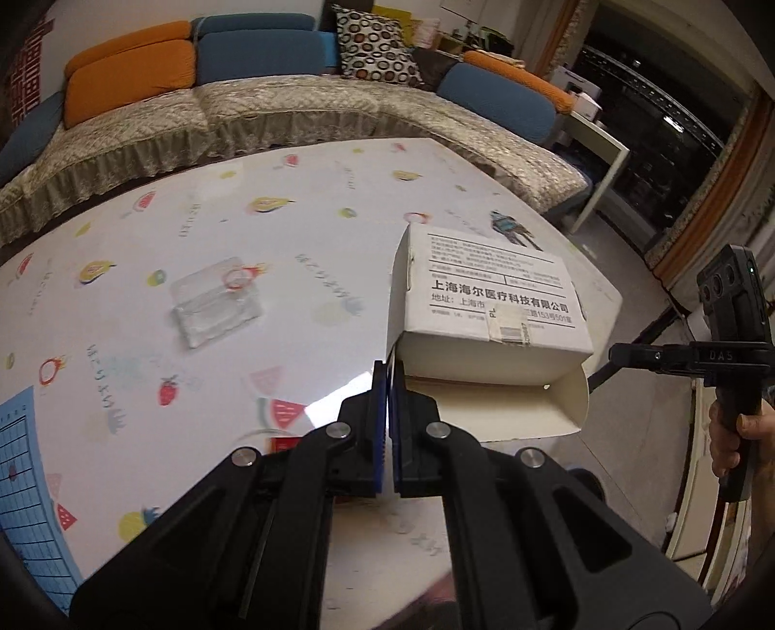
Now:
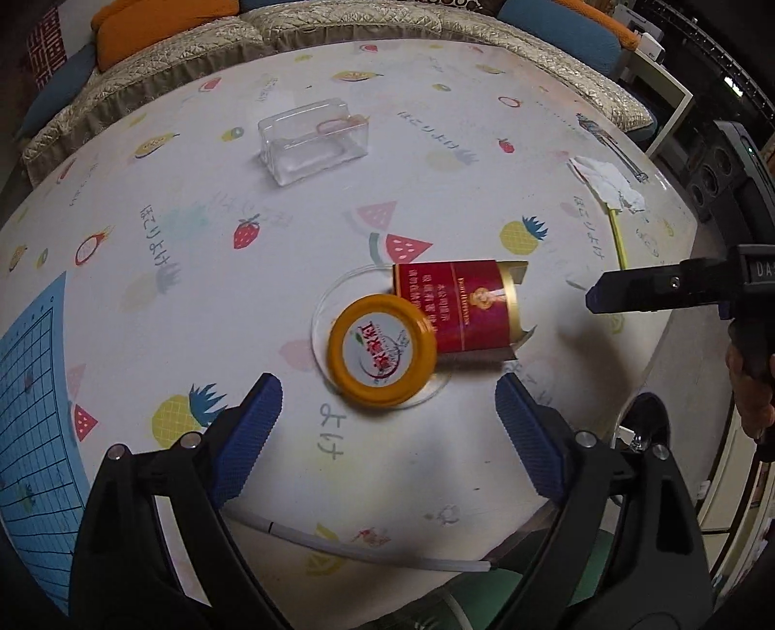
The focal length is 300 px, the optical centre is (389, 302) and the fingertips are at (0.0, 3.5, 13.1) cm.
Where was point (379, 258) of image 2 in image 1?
[265, 421]
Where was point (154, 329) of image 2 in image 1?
[110, 460]
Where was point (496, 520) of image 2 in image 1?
[373, 610]
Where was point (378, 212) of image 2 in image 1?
[266, 378]
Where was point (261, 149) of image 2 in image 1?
[176, 305]
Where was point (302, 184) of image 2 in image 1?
[209, 346]
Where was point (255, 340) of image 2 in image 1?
[180, 481]
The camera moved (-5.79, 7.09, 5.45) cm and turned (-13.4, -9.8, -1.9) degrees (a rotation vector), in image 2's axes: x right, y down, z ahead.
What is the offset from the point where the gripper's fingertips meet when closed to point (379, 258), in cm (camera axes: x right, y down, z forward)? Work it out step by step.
In image 1: (265, 421)
Lens distortion: too large to triangulate
Depth: about 19.9 cm
Right of the camera = (x - centre x) * depth / focal length = (379 - 389) * 19.9 / 300 = -0.7 cm
Down from the camera = (y - centre y) * depth / focal length = (258 - 302) * 19.9 / 300 = -2.9 cm
Offset = (right, down, depth) - fingertips = (-0.7, -2.9, 19.9) - (0.0, 3.5, 13.1) = (-0.7, -6.4, 6.8) cm
Would the fingertips close on that exact spot? no
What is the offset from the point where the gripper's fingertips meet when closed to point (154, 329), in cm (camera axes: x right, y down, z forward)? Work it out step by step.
In image 1: (110, 460)
Lens distortion: too large to triangulate
Depth: about 15.6 cm
Right of the camera: about -15.8 cm
Down from the camera: about 1.8 cm
Offset = (right, down, depth) - fingertips = (-15.8, 1.8, 15.6) - (0.0, 3.5, 13.1) = (-15.8, -1.7, 2.5) cm
Would the fingertips close on that exact spot? no
